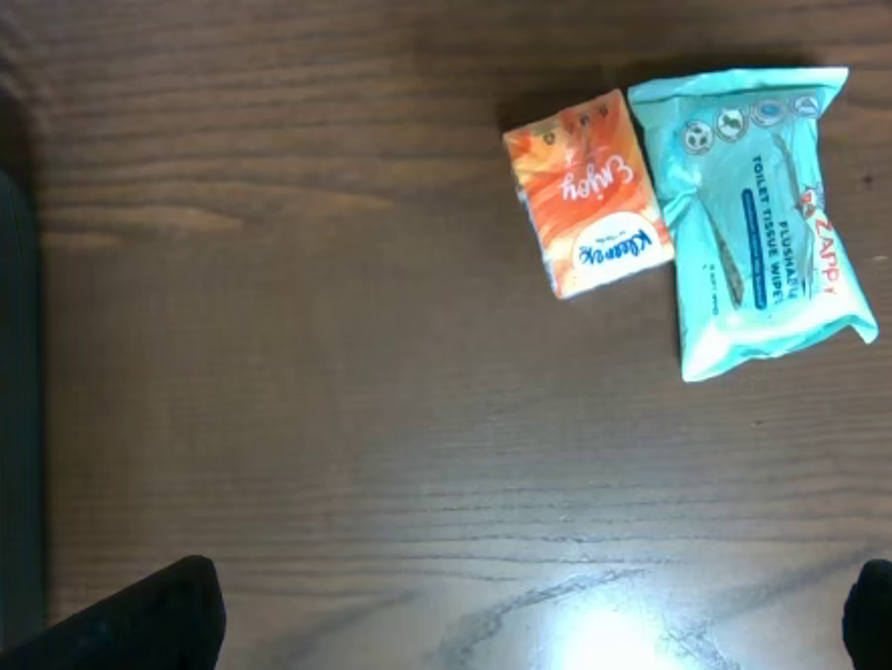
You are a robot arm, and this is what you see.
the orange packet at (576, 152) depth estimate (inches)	10.7
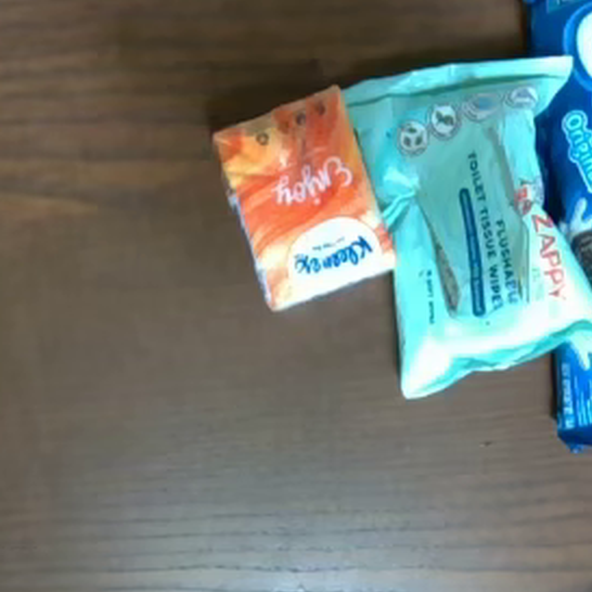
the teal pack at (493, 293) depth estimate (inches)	10.2
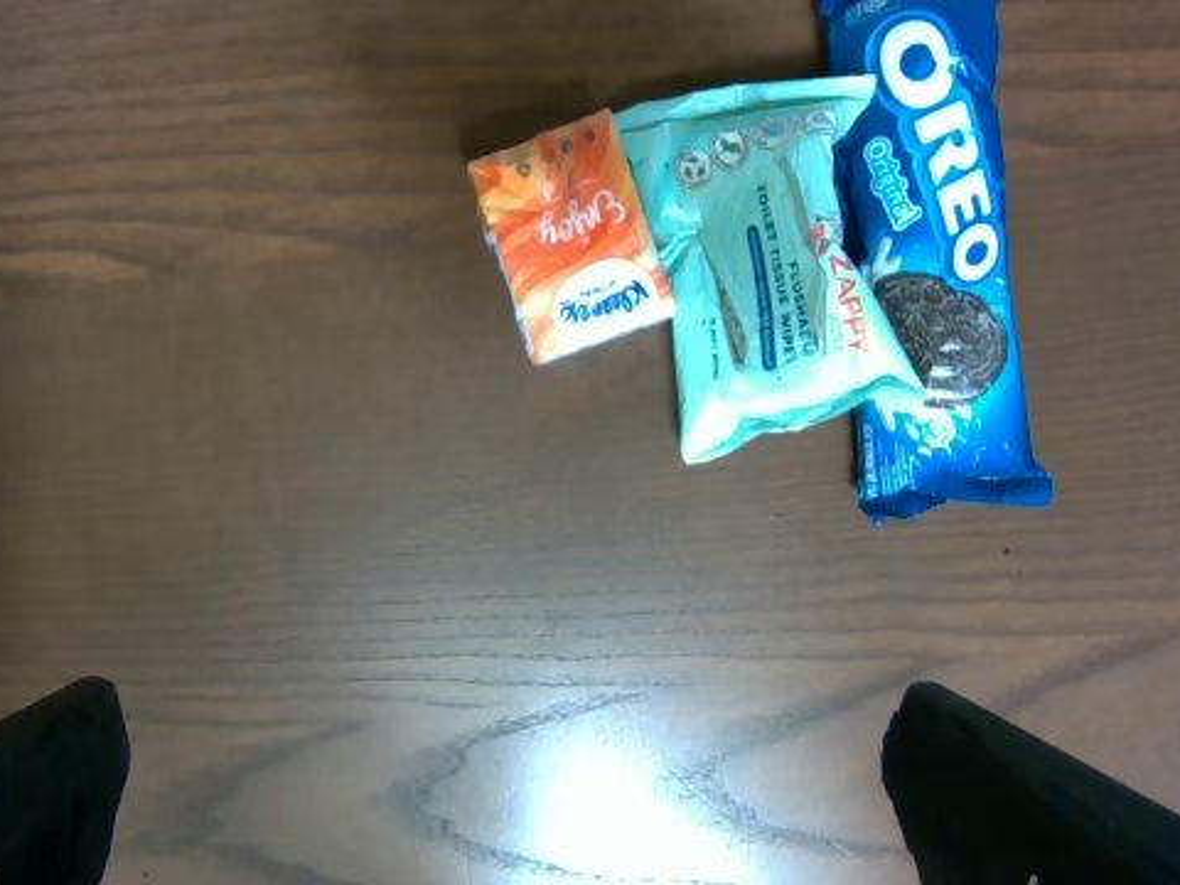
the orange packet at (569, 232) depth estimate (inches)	10.7
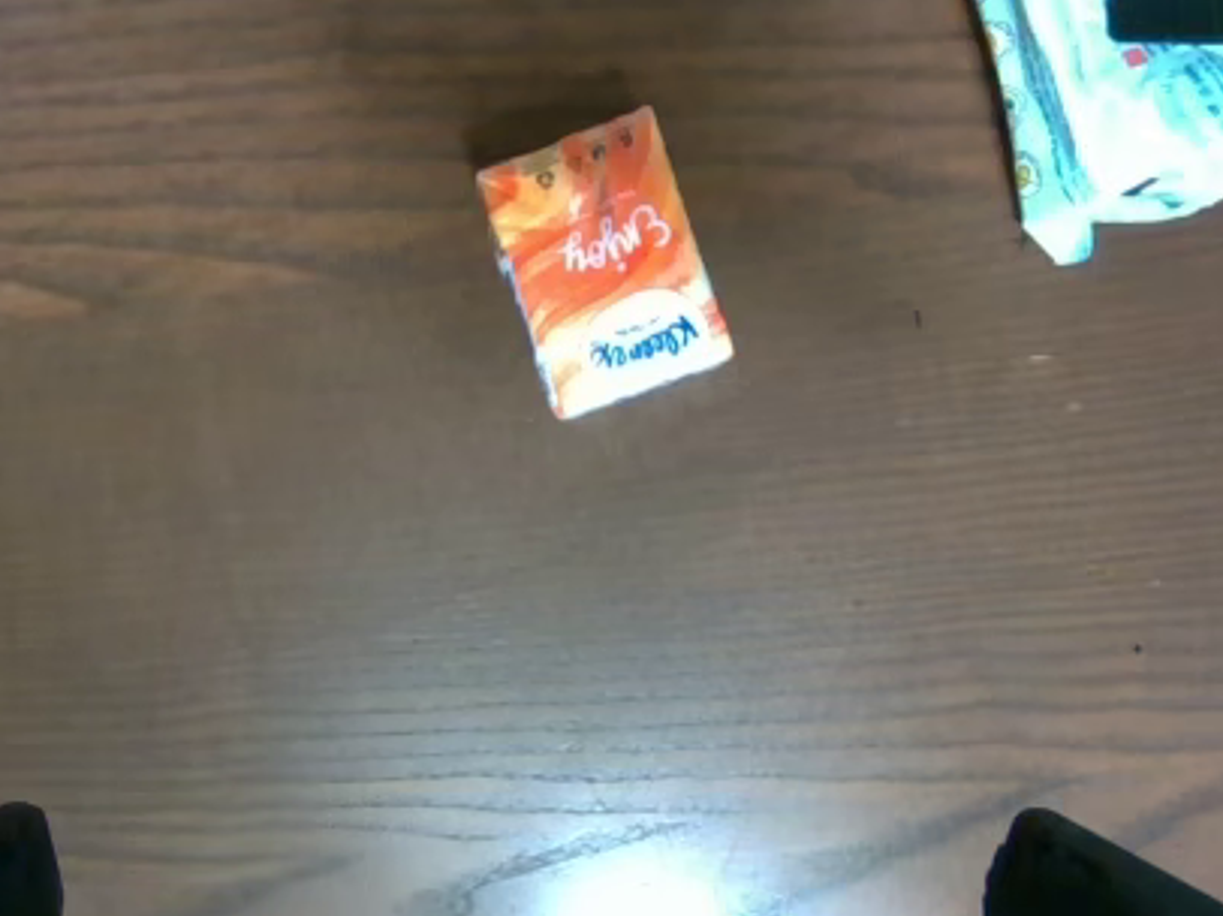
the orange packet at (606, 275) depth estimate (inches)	10.6
